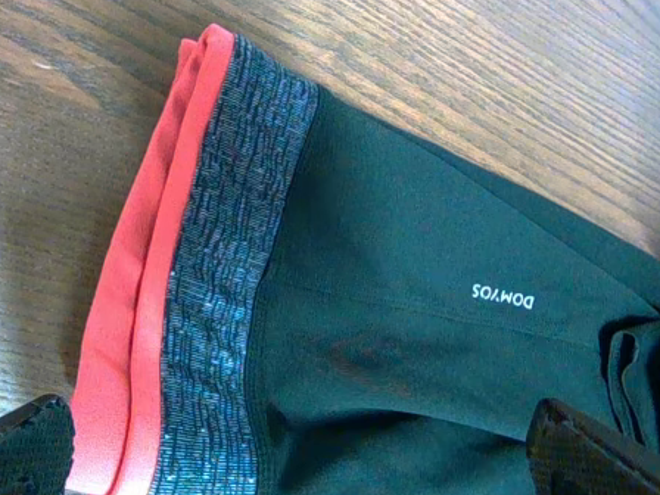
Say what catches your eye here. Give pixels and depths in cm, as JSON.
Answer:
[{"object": "small white word", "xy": [504, 295], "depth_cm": 25.7}, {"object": "waistband", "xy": [224, 283], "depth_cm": 17.7}]

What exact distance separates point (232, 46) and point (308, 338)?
0.121 meters

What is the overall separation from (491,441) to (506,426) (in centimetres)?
1.1

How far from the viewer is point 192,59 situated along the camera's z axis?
0.591ft

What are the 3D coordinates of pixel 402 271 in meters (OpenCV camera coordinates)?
(0.034, 0.012, 0.229)

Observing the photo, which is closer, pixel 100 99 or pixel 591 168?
pixel 100 99

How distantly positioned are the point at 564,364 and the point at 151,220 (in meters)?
0.236

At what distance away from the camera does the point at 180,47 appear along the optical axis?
196mm

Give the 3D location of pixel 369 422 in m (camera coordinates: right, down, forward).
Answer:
(0.017, 0.078, 0.214)

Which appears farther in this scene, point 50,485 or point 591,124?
point 591,124

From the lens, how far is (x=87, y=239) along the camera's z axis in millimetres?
174

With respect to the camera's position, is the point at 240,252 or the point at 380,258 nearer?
the point at 240,252

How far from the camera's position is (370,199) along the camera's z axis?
0.221 metres

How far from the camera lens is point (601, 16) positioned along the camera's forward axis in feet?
1.117

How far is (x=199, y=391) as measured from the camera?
0.532 ft

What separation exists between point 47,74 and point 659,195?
1.240ft

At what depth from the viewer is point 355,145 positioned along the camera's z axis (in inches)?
8.69

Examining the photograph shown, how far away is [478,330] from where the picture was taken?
0.822ft
